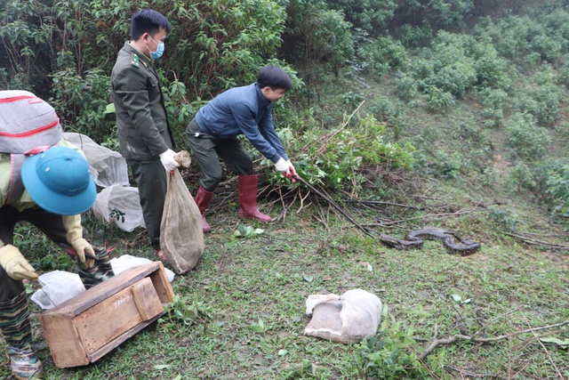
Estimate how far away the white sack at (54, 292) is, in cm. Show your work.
Edges: (31, 300), (78, 274)
Real size ≈ 36.2 cm
Size in the image = sqrt((78 - 31)^2 + (300 - 274)^2) = 54 px
Focal length ≈ 460 px
Depth = focal length * real size / size in the image = 460 * 36.2 / 54 = 308.4 cm
